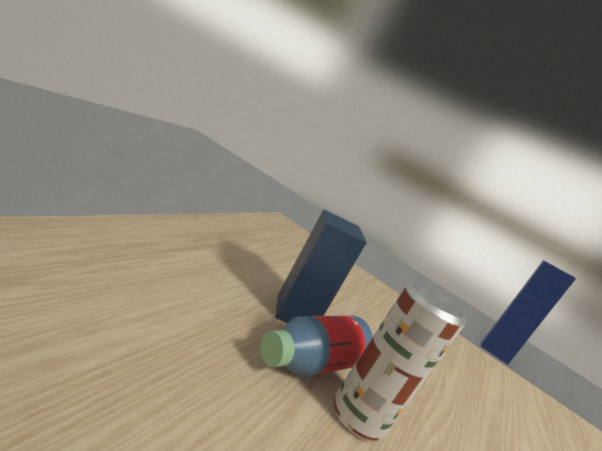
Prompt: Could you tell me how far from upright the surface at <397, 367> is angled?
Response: 0 deg

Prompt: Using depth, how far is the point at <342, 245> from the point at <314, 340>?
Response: 11 cm

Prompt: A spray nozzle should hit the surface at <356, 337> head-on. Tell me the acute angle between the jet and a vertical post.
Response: 38 deg

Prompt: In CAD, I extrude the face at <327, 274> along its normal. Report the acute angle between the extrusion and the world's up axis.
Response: 90 deg

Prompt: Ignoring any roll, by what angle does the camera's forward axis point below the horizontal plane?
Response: 16 deg

